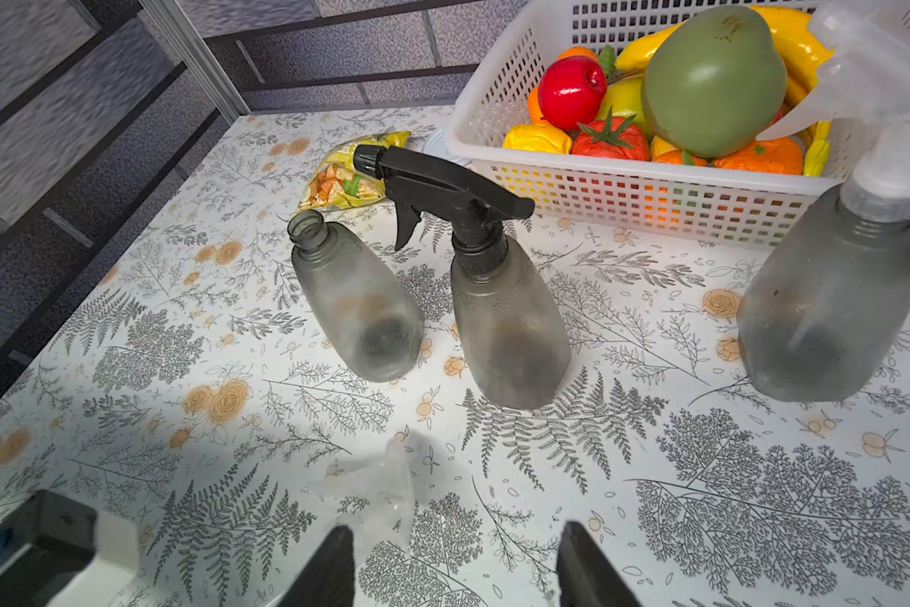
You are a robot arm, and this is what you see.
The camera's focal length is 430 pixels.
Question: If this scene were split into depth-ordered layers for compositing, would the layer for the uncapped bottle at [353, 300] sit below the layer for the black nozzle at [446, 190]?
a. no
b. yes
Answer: b

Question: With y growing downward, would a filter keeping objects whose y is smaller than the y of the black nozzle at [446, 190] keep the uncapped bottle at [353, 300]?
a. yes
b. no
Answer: b

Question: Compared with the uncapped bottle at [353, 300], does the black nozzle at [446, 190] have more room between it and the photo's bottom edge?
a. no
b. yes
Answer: b

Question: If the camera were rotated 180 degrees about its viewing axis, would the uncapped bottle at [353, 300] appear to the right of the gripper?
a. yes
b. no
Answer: a

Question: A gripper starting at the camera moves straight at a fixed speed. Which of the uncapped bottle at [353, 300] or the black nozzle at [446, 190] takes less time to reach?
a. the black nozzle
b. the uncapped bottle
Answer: a

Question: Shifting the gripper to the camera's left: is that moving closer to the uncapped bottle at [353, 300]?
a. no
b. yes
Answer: b

